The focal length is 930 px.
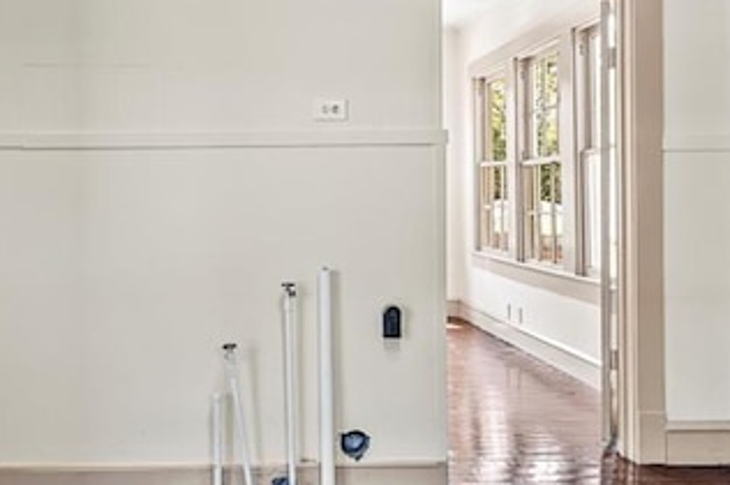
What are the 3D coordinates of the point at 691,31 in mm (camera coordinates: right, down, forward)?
(1371, -903, 4106)

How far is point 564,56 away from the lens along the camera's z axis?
654 cm

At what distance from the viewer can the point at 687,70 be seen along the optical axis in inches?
162

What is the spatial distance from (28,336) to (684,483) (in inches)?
104

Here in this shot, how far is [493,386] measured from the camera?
5933 millimetres

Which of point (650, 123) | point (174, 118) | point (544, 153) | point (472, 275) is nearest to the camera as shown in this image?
point (174, 118)

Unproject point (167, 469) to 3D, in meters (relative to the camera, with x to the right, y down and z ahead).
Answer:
(-0.74, 0.85, 3.43)

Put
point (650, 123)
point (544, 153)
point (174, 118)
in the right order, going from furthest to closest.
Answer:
point (544, 153) > point (650, 123) > point (174, 118)

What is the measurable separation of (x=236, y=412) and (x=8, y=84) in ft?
4.89

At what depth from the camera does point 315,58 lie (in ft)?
11.2

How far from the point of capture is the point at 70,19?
3.30 m

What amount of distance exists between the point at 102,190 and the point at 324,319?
95cm

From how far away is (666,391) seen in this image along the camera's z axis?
13.7ft

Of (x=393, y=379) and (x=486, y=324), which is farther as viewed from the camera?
(x=486, y=324)

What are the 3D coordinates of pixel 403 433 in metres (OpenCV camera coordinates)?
(0.13, 0.71, 3.56)

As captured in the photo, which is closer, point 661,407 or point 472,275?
point 661,407

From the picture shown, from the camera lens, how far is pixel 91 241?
11.0 feet

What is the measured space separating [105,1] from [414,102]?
3.98 feet

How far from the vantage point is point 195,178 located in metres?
3.39

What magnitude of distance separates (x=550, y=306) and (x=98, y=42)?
4408mm

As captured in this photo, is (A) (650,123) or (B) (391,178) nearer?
(B) (391,178)

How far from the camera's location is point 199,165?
11.1 feet

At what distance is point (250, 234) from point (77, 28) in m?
1.00
